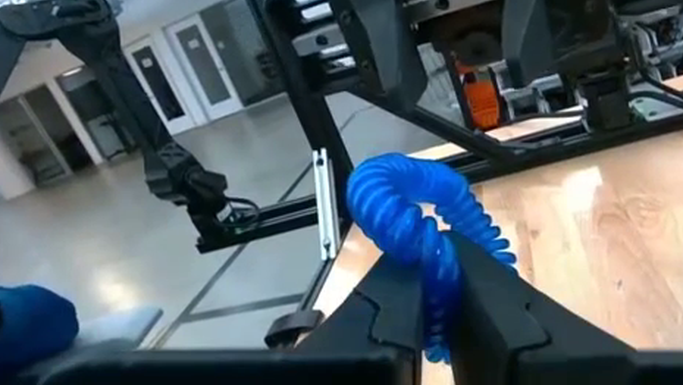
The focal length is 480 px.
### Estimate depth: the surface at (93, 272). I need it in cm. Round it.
about 384 cm

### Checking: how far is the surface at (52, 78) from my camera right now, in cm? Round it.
about 507 cm

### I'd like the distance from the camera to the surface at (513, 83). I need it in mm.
about 137 mm

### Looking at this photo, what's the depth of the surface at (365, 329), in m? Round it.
about 0.06 m

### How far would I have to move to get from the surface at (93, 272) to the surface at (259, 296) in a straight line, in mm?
about 2050 mm

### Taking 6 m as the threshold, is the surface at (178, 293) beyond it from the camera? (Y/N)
N

